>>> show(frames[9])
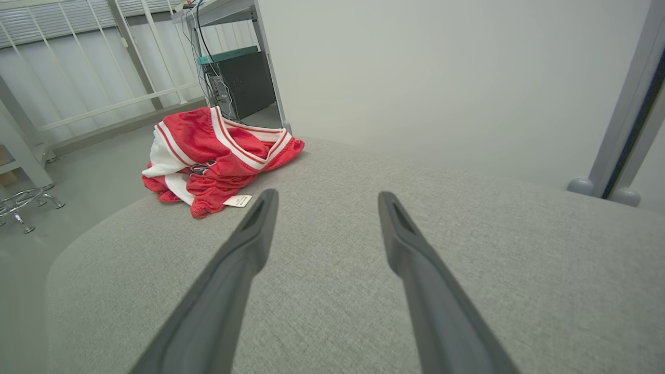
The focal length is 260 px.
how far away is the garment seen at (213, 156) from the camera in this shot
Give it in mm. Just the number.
348
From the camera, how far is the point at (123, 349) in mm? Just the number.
204
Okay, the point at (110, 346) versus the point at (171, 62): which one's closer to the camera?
point at (110, 346)
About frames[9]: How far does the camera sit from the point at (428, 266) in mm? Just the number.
70
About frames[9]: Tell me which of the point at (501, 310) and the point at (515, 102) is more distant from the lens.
point at (515, 102)
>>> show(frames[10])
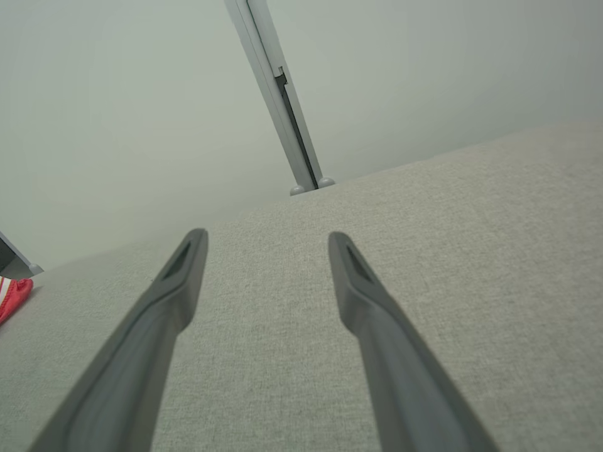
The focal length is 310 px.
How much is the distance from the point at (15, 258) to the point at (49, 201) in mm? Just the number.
1652
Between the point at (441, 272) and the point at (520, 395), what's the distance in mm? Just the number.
91
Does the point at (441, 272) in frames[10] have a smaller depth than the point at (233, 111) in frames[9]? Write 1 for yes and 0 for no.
1
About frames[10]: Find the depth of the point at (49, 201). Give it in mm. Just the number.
813
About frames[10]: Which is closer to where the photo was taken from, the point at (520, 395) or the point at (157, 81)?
point at (520, 395)
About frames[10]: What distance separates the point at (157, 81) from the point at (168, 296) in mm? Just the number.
689
